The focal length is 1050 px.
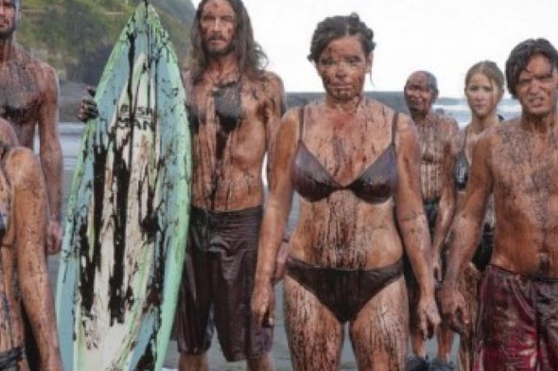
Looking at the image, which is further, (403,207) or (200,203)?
(200,203)

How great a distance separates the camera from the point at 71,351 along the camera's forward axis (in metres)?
5.75

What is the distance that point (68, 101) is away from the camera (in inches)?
2084

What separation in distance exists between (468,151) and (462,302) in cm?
230

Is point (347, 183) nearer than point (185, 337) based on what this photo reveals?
Yes

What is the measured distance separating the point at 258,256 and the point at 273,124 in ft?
4.09

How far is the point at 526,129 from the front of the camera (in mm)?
4739

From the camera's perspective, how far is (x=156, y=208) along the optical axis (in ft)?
19.3

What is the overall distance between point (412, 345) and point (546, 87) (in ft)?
12.1

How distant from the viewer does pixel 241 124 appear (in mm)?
5640

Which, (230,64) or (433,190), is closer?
(230,64)

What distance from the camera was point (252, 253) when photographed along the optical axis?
5.62 meters

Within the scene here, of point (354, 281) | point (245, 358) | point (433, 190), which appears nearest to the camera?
point (354, 281)

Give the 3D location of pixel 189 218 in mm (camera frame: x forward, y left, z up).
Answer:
(5690, 487, -178)

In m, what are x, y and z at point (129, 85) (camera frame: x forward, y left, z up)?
(6.28, 0.90, 0.60)

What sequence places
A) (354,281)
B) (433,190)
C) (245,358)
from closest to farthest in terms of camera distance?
(354,281)
(245,358)
(433,190)

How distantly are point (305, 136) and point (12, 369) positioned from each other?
1790 mm

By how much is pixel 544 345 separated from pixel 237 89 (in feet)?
7.02

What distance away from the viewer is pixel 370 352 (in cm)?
429

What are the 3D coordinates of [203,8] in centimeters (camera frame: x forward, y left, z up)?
(572, 41, 96)

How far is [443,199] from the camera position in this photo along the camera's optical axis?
22.2ft

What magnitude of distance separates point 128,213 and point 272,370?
1232mm

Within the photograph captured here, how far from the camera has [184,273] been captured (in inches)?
224
